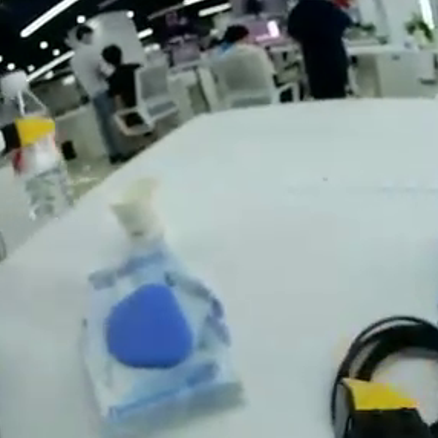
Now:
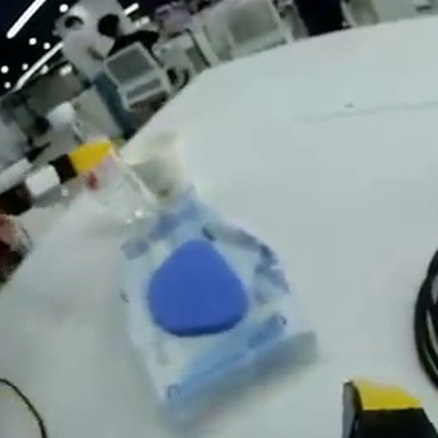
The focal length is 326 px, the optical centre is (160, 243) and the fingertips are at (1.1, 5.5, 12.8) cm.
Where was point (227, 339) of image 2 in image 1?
[168, 376]
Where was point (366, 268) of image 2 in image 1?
[300, 335]
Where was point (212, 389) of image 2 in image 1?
[147, 417]
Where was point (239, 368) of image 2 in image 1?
[174, 403]
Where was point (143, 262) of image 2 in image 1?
[107, 294]
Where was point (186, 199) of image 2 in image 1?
[155, 245]
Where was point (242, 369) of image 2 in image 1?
[176, 405]
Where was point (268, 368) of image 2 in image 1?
[198, 408]
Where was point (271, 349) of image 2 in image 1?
[204, 392]
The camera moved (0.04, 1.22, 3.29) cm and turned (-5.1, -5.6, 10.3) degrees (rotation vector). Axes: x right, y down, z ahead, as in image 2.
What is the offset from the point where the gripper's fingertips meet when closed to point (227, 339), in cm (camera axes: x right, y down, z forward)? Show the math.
In image 1: (168, 376)
Lens distortion: small
Corrected for the turn = (168, 376) rotated by (5.1, 5.6, -10.3) degrees = (220, 338)
Disparity in x = 220 - 227 = -7 px, too small to triangulate
Estimated depth ≈ 20.7 cm
Right of the camera ≈ 4.4 cm
Down from the camera ≈ 6.3 cm
From the fingertips = (right, down, depth) - fingertips = (4.4, 6.3, 20.7) - (1.1, 5.5, 12.8) = (3.3, 0.8, 7.9) cm
Is that point where the fingertips would close? no
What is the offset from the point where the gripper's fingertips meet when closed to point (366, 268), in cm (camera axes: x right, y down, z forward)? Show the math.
In image 1: (300, 335)
Lens distortion: too large to triangulate
Estimated depth ≈ 19.4 cm
Right of the camera ≈ 14.3 cm
Down from the camera ≈ 1.7 cm
From the fingertips = (right, down, depth) - fingertips = (14.3, 1.7, 19.4) - (1.1, 5.5, 12.8) = (13.2, -3.8, 6.6) cm
Is that point where the fingertips would close? no
